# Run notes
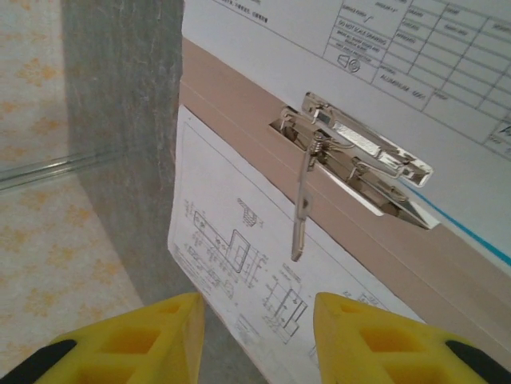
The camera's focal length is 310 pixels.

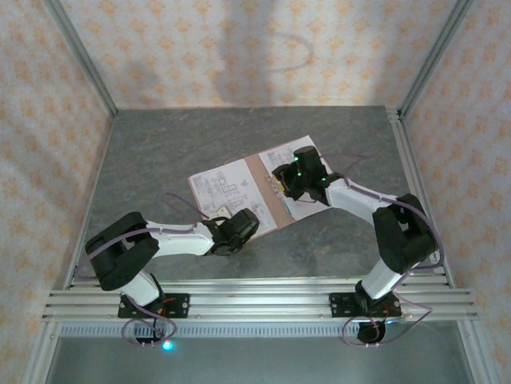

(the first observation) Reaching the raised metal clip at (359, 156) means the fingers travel 2 inches to the right, 1 inch up and 3 inches forward.
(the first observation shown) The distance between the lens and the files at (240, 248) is 11 inches.
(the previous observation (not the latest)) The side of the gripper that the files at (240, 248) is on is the left.
